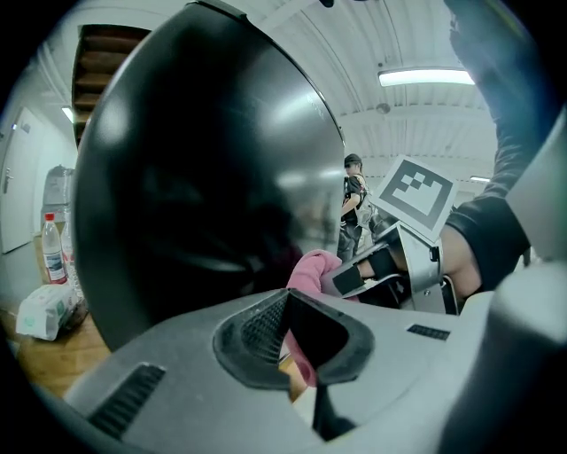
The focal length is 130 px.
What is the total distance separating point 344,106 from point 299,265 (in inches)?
109.54

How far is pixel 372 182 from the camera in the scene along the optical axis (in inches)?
186.69

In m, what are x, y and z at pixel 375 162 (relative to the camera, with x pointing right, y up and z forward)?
(2.686, 1.828, 3.394)

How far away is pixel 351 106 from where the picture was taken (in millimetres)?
1709

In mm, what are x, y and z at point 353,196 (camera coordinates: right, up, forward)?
(679, 273, 1259)

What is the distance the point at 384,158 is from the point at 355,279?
14.731 ft

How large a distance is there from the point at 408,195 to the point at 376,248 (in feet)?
0.20

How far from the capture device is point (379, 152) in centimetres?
291.9

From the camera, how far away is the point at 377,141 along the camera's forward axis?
8.201 feet

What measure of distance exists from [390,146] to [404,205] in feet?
12.93

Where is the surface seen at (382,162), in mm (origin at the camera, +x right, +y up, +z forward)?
(2852, 1798, 3264)

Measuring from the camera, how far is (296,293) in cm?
9.6

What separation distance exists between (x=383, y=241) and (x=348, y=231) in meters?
1.42

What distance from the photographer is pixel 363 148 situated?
295.3 centimetres

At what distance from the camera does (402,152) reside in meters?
2.56

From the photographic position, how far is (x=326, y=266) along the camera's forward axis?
157mm

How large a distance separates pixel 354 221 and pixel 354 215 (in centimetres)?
7.0

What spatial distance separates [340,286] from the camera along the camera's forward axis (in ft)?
0.42
